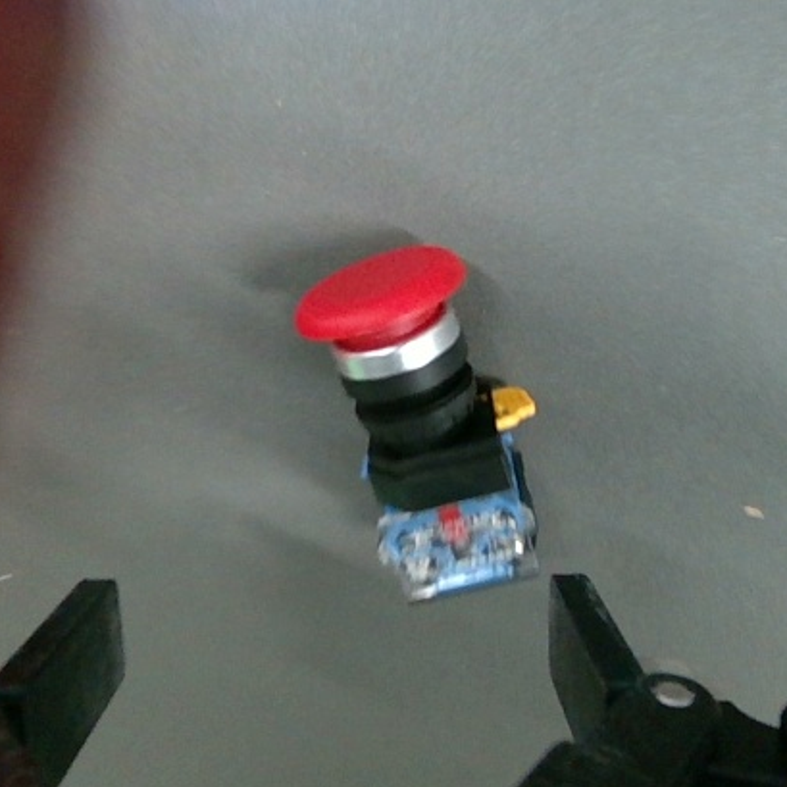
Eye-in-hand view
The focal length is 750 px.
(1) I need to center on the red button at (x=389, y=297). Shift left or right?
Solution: Right
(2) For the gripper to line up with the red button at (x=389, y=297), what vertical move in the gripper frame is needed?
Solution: 73 mm up
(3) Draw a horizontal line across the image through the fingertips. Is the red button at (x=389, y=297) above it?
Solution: Yes
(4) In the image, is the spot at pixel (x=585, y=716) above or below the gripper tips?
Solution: Below
